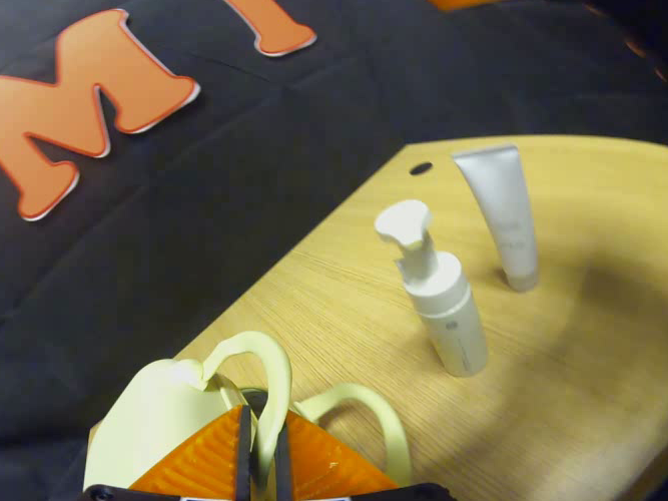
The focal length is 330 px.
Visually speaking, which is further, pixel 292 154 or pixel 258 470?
pixel 292 154

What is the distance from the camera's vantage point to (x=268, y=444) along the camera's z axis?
0.324 ft

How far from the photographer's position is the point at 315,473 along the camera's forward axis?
7.9 cm

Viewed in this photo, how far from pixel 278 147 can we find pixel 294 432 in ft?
1.671

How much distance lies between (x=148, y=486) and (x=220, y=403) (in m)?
0.084

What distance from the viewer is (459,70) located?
52.1 centimetres

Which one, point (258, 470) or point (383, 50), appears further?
point (383, 50)

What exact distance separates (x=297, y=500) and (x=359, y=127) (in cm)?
63.1

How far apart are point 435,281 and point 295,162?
431mm

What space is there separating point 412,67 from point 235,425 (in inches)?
25.83

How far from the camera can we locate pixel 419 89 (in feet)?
1.777

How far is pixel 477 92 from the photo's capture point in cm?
55.7

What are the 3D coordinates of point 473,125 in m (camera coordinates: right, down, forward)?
(0.317, -0.308, 0.607)

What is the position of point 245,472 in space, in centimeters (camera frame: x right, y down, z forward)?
(-2.3, 7.8, 7.5)

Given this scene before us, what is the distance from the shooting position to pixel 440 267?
188 mm

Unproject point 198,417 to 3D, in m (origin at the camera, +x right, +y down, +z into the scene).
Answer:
(-0.060, 0.090, 0.122)

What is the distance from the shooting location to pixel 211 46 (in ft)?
1.351

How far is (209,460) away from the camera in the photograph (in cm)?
7.8

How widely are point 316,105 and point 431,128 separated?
0.239 meters

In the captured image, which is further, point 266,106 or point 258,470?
point 266,106

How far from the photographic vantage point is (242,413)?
118 mm
